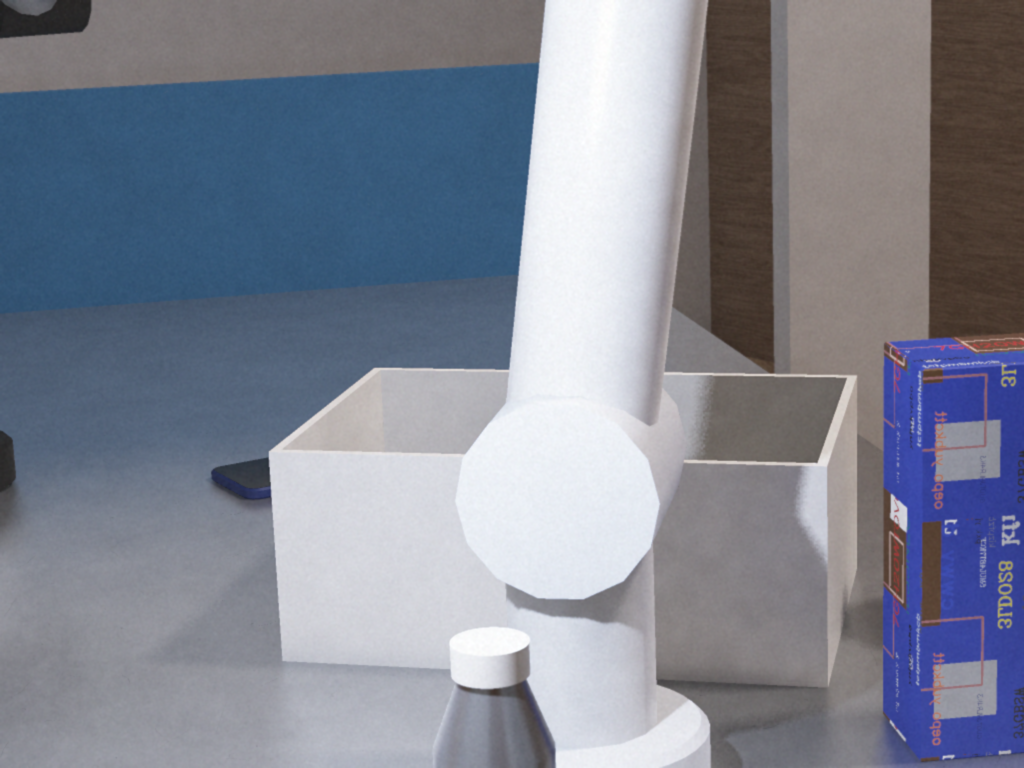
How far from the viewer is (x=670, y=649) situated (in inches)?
45.11

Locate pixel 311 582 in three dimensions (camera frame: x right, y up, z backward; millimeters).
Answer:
(-110, -109, -1184)

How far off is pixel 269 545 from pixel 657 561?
0.359 metres

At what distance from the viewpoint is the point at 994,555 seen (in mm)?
1014

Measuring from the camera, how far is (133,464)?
1.615m

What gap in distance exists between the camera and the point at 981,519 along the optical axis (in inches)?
39.72

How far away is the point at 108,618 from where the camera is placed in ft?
4.199

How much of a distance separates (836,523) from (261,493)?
0.491m

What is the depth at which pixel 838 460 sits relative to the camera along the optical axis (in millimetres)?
1171

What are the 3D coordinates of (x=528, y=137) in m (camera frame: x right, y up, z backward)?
(0.017, 0.259, -2.276)

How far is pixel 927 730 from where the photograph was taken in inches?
40.54

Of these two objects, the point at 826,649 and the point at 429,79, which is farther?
the point at 429,79

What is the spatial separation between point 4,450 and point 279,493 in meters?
0.444

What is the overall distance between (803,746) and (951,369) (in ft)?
0.670

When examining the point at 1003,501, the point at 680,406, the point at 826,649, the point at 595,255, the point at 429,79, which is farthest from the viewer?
the point at 429,79

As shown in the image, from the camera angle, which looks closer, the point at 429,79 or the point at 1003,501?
the point at 1003,501

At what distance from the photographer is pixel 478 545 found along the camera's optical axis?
0.948 meters

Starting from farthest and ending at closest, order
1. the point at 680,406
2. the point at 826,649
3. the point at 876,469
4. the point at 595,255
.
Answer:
1. the point at 876,469
2. the point at 680,406
3. the point at 826,649
4. the point at 595,255

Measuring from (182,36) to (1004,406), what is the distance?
148.58 inches

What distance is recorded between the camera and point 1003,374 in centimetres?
99.4

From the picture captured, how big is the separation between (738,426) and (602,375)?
0.389 m

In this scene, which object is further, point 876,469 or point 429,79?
point 429,79

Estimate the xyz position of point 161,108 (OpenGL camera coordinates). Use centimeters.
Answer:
(-35.5, 27.9, -219.2)
